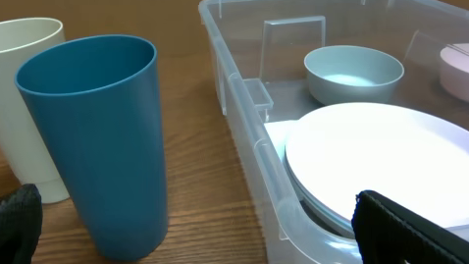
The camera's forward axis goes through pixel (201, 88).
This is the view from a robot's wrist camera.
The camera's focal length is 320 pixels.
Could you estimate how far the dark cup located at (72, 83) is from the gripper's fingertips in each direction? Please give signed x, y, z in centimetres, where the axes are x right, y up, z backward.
(-9.9, 3.7, -15.2)

